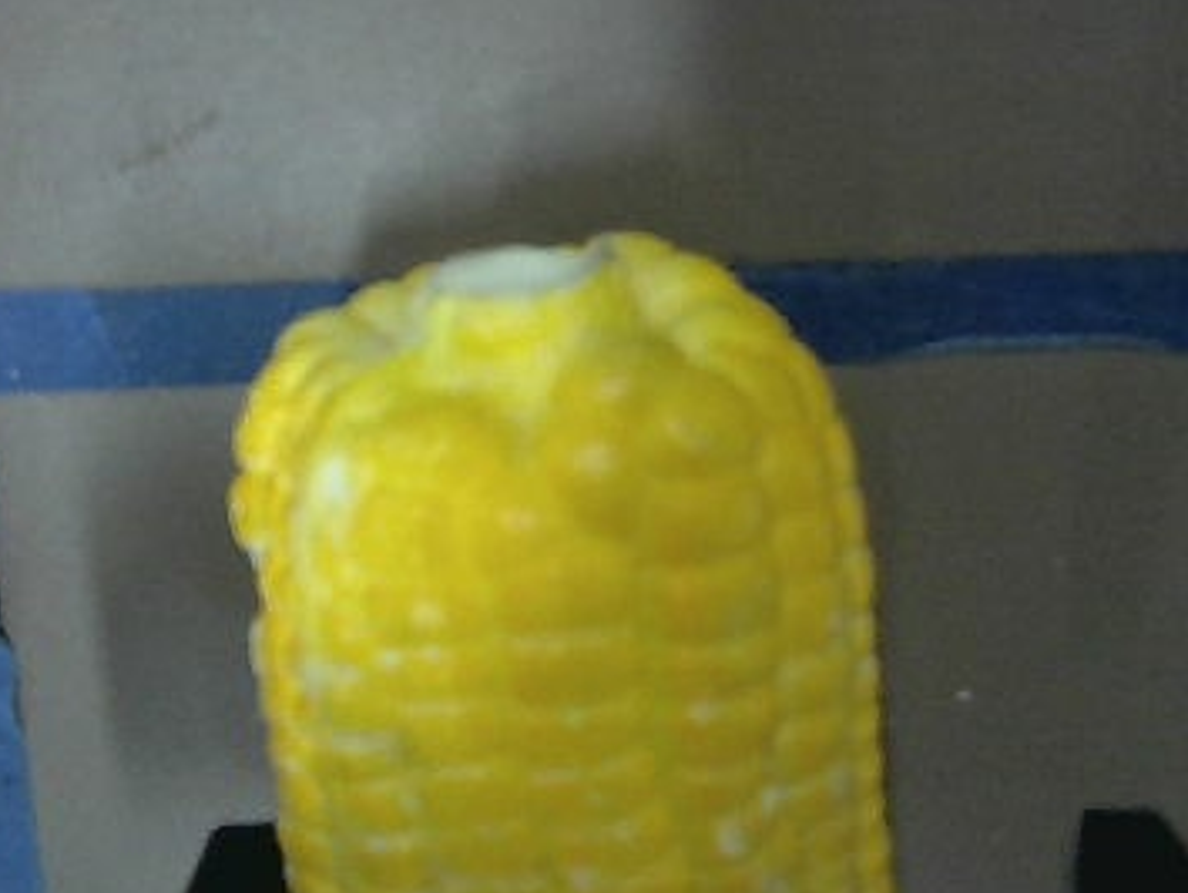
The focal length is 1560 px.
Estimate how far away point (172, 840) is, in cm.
17.0
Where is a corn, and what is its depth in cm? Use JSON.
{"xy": [552, 525], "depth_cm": 11.2}
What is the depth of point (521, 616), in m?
0.11
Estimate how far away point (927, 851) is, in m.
0.17
